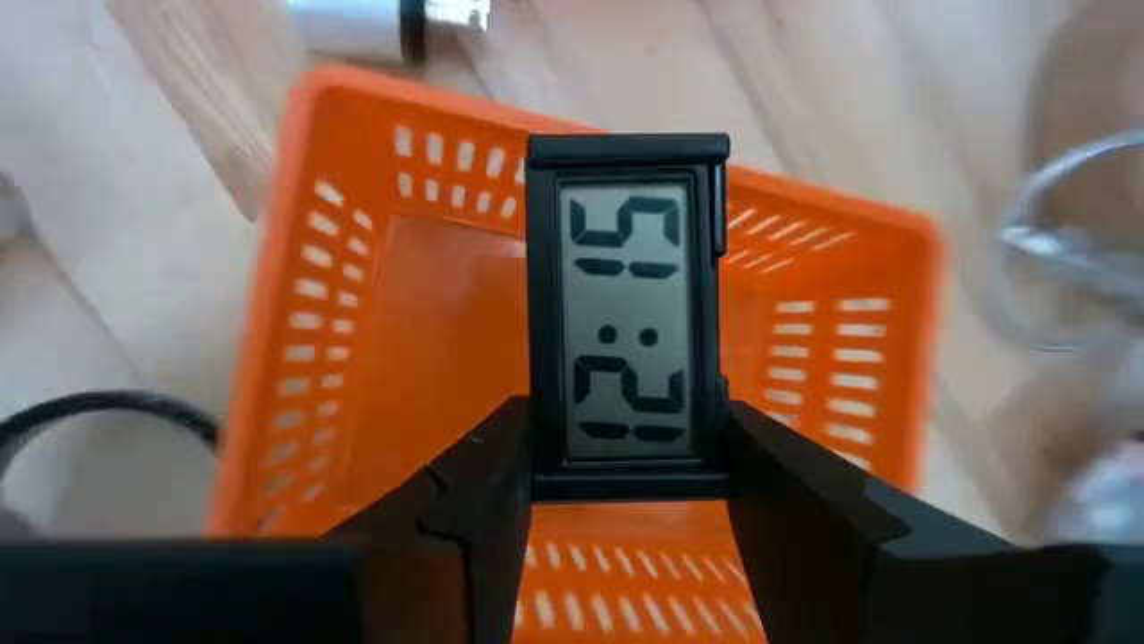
> how big is the small black digital clock @ <624, 313> lengthwise
No need to be exact.
6 cm
> Let's figure out how wide the small black digital clock @ <624, 313> is. No need to be exact.
3 cm
> Between the small black digital clock @ <624, 313> and the orange basket @ <358, 358>, what's the distance? No need to be exact.
9 cm
> Can you tell me which is farther away, the small black digital clock @ <624, 313> or the orange basket @ <358, 358>?
the orange basket
